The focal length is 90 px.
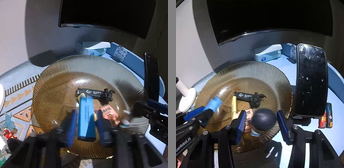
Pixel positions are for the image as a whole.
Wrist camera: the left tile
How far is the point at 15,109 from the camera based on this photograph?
0.18 m

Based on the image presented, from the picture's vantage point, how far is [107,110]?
19.8 centimetres

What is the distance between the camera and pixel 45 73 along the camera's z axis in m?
0.19

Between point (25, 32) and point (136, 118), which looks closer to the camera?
point (136, 118)

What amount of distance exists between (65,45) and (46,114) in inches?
12.62

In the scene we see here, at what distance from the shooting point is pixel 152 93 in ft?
0.66

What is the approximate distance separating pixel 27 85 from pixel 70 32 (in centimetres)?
28.0

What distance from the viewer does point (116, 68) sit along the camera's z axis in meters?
0.27

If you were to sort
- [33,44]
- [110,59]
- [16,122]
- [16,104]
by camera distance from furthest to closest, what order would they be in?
1. [110,59]
2. [33,44]
3. [16,104]
4. [16,122]

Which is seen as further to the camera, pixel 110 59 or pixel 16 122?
pixel 110 59

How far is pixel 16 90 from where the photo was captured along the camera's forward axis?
22.0 cm

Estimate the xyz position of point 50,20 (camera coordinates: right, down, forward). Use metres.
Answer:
(-0.126, -0.240, 0.244)

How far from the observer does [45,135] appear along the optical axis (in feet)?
0.22

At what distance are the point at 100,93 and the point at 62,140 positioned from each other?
0.19 metres

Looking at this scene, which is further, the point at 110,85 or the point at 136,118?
the point at 110,85

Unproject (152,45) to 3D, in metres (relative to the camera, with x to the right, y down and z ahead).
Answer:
(0.880, -0.518, 0.791)

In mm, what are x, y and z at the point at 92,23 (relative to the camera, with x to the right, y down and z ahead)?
(30, -214, 254)

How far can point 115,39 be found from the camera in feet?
1.93

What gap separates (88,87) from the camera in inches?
10.56

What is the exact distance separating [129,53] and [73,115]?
41.9 cm

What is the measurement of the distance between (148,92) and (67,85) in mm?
235

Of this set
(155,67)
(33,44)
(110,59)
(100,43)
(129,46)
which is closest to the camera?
(155,67)

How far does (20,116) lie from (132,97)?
320 mm
